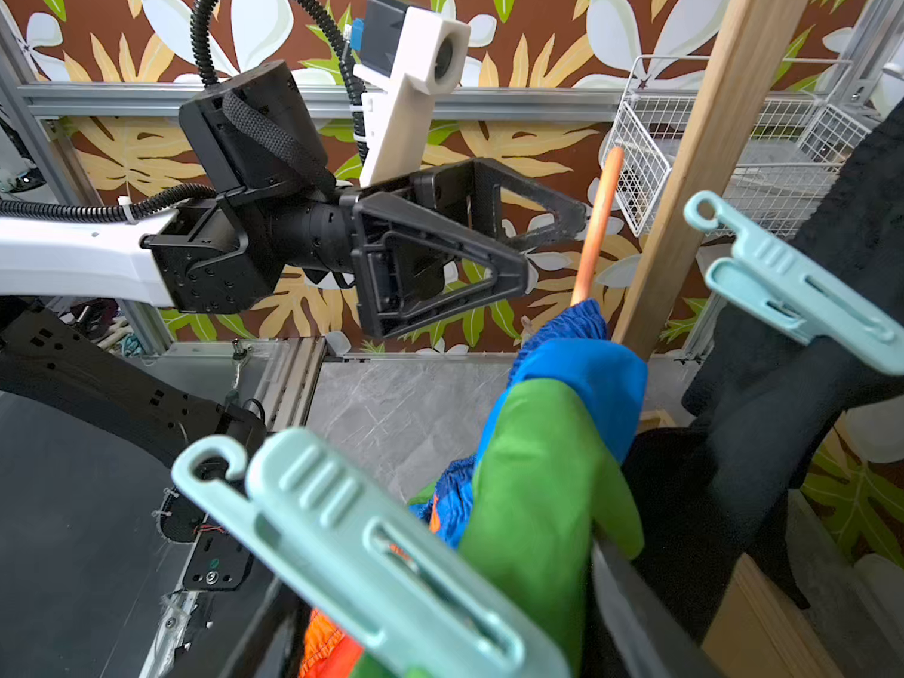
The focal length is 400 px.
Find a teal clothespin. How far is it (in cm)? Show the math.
Position in the image: (767, 279)
Edges: (773, 327), (817, 264)
Size in pixels = √((817 − 773)² + (327 − 264)²) = 77 px
True size ≈ 2.6 cm
Distance from the camera = focal length × true size / size in pixels = 400 × 2.6 / 77 = 13.5 cm
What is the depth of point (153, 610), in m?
0.450
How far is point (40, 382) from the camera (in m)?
0.344
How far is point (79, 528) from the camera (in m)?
0.513
